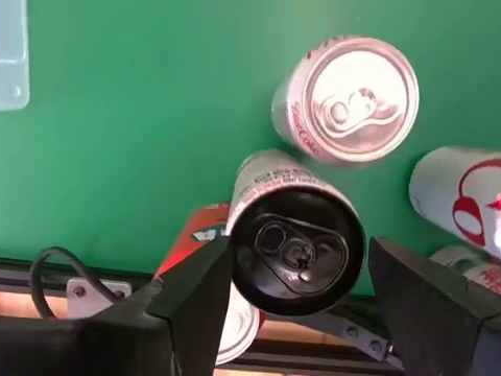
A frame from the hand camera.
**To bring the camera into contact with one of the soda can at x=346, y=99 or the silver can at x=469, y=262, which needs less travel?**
the soda can

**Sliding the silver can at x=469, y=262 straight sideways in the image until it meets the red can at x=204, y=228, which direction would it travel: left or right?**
left

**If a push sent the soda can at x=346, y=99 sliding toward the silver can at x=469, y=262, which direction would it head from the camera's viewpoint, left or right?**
right

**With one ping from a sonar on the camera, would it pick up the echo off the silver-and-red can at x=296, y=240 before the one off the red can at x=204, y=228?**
yes

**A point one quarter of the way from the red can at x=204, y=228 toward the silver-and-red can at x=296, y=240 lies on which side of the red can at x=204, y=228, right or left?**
right

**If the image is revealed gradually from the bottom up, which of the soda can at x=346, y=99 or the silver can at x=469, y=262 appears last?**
the soda can

